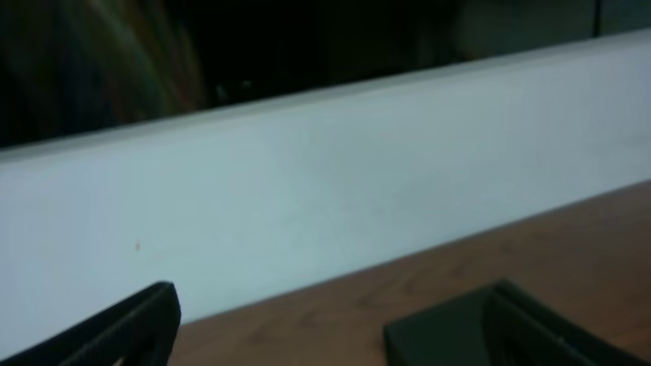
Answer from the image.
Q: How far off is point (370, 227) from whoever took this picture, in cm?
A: Looks like 71.0 cm.
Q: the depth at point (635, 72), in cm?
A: Maybe 79.7 cm.
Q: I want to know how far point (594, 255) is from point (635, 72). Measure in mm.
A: About 499 mm apart.
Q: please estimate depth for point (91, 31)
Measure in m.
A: Somewhere near 0.680 m.
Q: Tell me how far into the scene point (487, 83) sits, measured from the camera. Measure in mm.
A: It's about 695 mm away.
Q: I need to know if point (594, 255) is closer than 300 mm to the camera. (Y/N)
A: N
